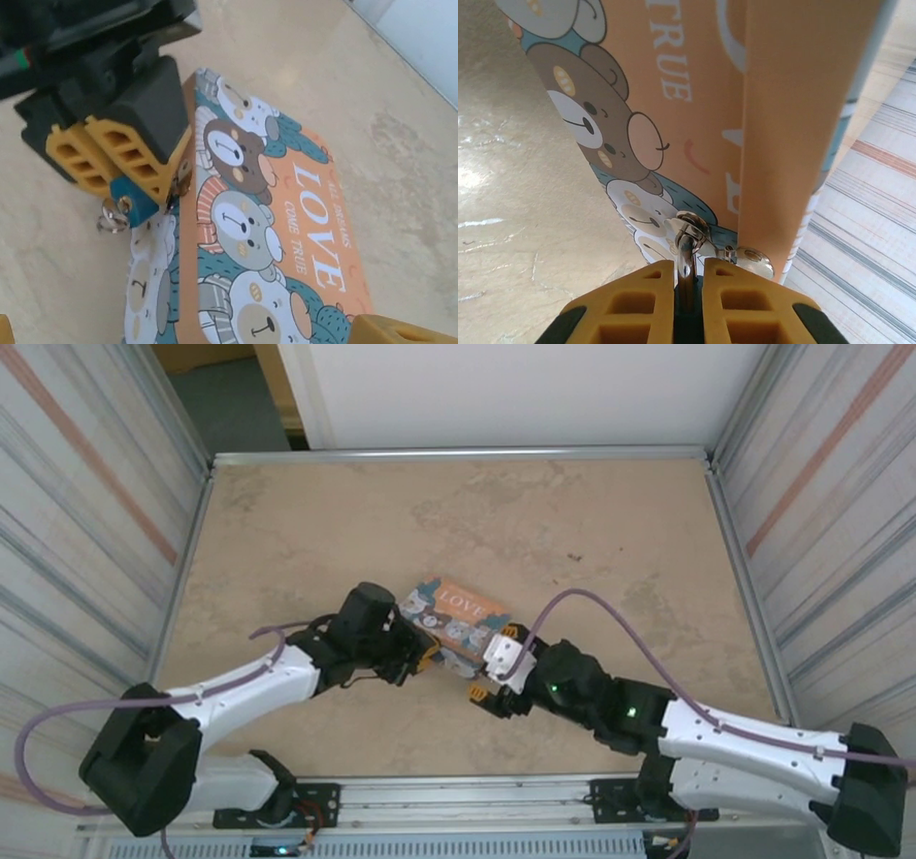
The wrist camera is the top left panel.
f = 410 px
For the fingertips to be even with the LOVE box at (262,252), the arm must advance 4.0 in.
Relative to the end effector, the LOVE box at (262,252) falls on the right.
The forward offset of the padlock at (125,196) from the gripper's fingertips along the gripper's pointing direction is 3.9 in.
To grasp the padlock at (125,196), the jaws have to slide left.
